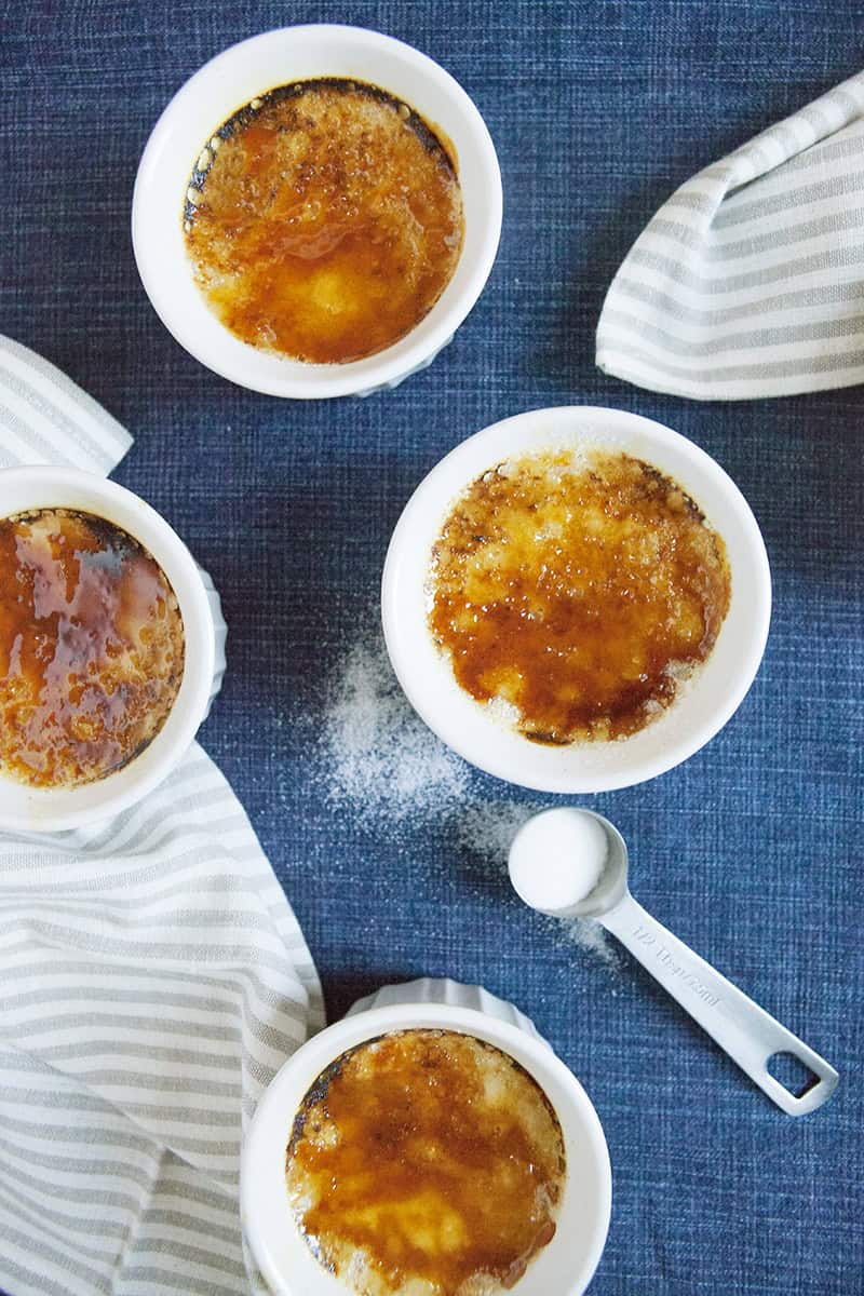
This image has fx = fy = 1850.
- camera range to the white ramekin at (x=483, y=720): 17.9 inches
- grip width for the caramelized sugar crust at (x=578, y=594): 2.9 inches
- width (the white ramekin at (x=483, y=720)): 3.6 inches
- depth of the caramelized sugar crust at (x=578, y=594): 17.9 inches
